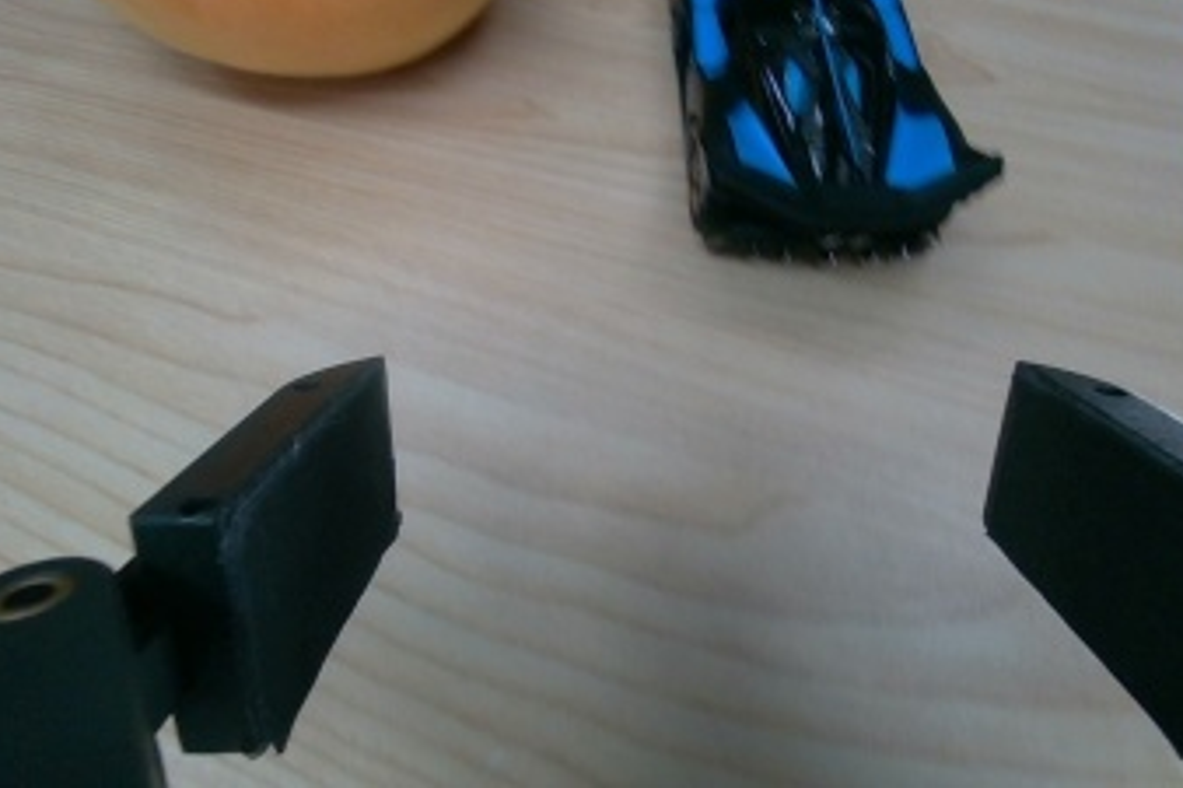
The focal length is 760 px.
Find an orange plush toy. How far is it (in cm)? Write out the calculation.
Position in the image: (295, 1)
Opposite edges: (117, 14), (481, 14)
Size in pixels = 481 − 117 = 364 px
Physical size ≈ 9.3 cm
Depth = focal length × physical size ÷ size in pixels = 760 × 9.3 ÷ 364 = 19.4 cm
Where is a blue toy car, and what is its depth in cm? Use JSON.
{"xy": [813, 96], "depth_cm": 18.5}
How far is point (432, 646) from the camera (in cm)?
14.8
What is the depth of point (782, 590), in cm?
15.4
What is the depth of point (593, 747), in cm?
13.9
